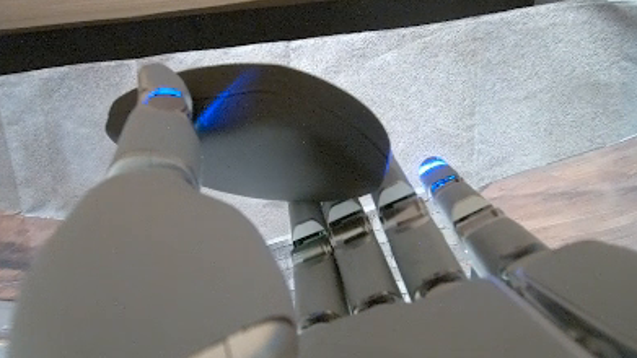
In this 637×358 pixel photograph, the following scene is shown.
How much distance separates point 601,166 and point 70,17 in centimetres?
70.9

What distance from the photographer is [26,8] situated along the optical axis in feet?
1.492

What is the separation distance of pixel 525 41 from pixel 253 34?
1.092 feet

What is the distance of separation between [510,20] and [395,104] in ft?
0.480

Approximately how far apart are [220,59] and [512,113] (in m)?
0.365

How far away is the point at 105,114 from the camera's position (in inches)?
19.71

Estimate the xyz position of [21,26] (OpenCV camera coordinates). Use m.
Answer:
(-0.447, -0.210, 0.521)

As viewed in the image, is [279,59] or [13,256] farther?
[13,256]

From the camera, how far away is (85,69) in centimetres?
49.6

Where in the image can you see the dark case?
(267,130)

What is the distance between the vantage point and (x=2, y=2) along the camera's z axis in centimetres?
42.7

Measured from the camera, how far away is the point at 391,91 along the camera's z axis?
468 mm

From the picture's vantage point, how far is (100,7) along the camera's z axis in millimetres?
470

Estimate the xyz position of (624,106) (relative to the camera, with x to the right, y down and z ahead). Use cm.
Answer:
(34.3, -7.2, 45.4)

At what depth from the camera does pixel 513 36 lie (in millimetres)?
450

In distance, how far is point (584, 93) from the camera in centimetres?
45.3

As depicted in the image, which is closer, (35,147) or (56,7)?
(56,7)
